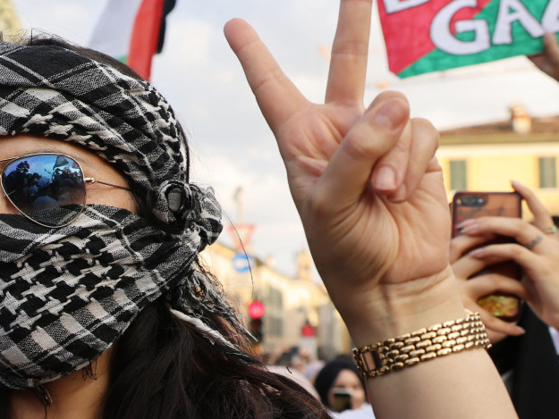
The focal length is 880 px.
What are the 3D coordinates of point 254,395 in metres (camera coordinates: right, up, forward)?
(-0.05, -0.38, 1.81)

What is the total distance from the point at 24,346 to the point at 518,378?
1.50 metres

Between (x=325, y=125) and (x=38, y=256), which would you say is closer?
(x=325, y=125)

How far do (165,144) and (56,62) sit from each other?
29 cm

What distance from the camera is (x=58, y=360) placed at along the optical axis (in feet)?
5.51

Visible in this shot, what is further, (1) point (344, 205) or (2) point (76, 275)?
(2) point (76, 275)

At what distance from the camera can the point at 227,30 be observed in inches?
58.1

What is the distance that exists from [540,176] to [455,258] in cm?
4056

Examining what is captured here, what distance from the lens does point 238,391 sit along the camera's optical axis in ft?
5.99

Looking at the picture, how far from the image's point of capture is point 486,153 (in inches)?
1642

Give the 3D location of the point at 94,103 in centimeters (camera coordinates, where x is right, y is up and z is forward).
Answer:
(-38, 22, 176)

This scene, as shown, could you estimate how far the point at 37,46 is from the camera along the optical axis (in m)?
1.87

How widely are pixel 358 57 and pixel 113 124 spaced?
2.10 ft

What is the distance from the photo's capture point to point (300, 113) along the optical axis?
1.39 metres

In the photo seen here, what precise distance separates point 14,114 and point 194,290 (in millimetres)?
618

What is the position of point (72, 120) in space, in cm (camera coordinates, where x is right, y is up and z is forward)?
(-41, 18, 173)

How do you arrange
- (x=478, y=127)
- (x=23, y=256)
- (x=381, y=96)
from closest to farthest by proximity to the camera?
(x=381, y=96)
(x=23, y=256)
(x=478, y=127)

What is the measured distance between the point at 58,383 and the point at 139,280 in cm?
31

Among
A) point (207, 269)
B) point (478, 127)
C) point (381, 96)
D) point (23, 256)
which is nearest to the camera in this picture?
point (381, 96)

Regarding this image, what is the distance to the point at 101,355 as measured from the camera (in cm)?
183

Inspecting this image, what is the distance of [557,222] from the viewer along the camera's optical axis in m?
4.21

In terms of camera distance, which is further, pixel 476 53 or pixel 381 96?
pixel 476 53

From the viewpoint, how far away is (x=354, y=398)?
6145 millimetres
